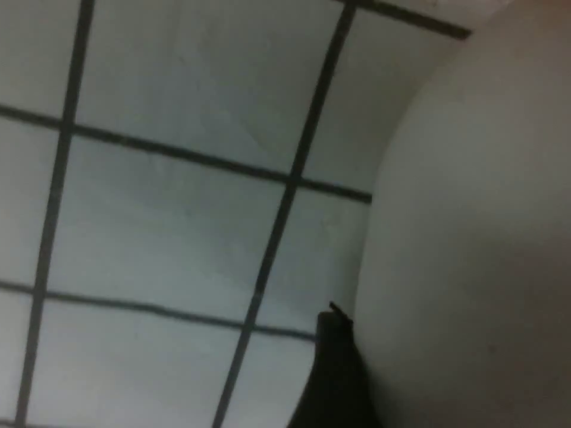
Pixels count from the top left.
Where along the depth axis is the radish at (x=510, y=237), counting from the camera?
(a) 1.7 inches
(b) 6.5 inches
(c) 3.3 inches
c
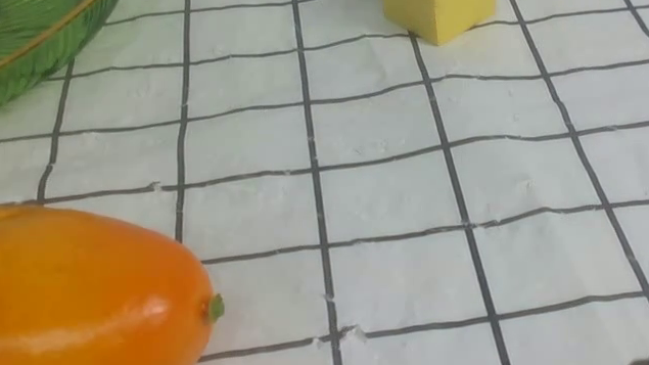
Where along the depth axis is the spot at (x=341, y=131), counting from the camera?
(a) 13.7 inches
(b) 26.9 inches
a
